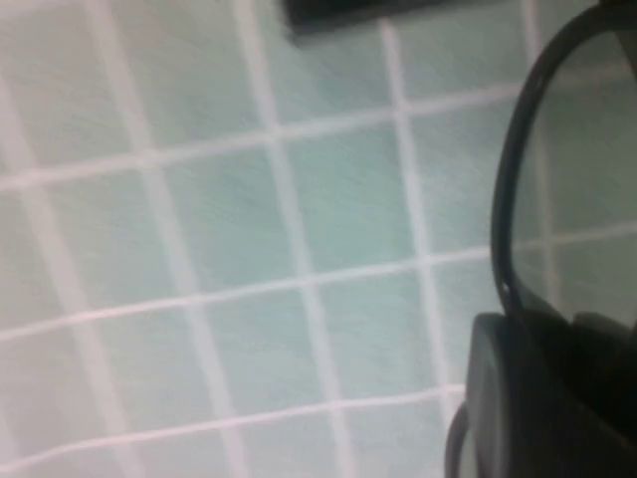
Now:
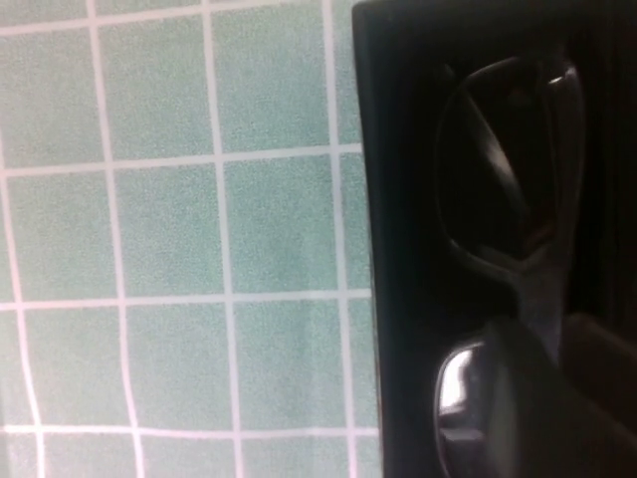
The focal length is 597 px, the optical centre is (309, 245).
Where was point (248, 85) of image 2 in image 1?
out of view
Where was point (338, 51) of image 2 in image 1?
out of view
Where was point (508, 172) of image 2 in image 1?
out of view
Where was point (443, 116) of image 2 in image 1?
out of view
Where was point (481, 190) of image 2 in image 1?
out of view
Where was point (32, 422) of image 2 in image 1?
out of view
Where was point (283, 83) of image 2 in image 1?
out of view
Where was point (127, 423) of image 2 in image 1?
out of view
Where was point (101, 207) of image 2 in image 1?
out of view
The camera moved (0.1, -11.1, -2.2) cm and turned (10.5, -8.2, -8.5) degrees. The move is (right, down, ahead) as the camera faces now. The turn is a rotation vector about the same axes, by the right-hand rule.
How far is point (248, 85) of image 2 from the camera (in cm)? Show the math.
Match in image 1: out of view, so can't triangulate
Depth ≈ 20.1 cm
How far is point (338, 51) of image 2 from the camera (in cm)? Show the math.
Match in image 1: out of view, so can't triangulate
Depth ≈ 19.5 cm
